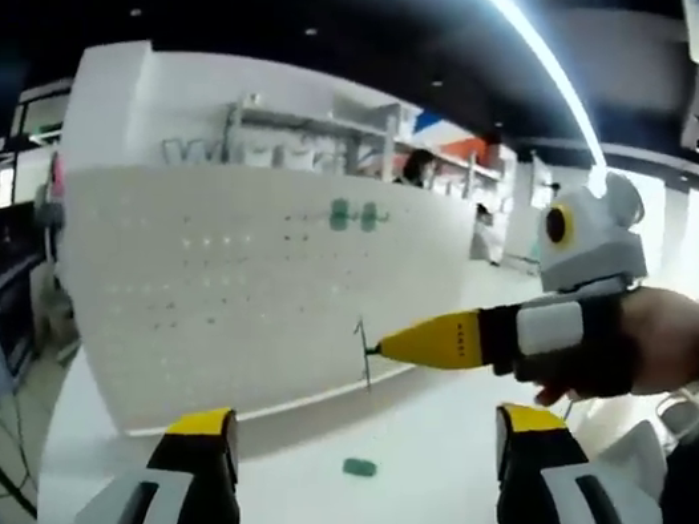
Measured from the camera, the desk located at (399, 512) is 238 millimeters away.
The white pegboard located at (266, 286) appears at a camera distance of 360 millimeters.
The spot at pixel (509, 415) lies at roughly 83 millimeters from the camera.
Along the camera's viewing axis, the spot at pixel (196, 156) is 2232 millimeters out.
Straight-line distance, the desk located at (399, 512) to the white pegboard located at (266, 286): 340 millimeters.
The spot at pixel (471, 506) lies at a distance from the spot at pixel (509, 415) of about 310 millimeters.
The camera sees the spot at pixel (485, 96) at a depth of 2870 millimeters.
